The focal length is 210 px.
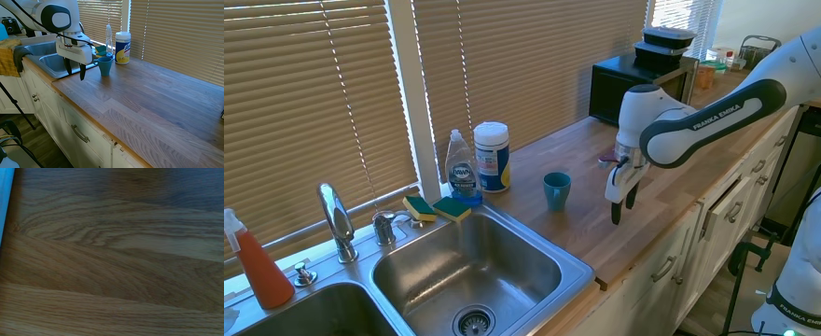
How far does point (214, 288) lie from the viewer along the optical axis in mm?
209

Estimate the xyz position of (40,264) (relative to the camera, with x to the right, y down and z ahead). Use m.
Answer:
(-0.076, 0.012, 0.214)

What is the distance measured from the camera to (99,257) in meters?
0.21

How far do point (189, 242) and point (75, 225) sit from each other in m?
0.12

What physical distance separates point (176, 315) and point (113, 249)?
9.0 cm

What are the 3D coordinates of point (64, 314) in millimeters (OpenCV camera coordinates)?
(-50, 62, 211)

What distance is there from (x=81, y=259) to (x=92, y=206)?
0.06 meters

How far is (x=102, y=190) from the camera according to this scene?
0.709ft

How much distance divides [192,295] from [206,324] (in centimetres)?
3.1

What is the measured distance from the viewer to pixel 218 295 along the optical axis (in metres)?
0.21

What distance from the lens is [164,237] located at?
21.2 centimetres

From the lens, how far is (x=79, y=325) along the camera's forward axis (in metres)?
0.21

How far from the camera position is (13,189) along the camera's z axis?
0.718 feet

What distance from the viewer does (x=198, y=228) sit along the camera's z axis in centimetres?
21.2

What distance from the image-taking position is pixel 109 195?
0.22m

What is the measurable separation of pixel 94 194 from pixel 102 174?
2.2cm

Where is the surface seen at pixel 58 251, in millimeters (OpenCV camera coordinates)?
(-57, -2, 214)

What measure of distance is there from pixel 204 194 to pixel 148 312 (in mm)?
131
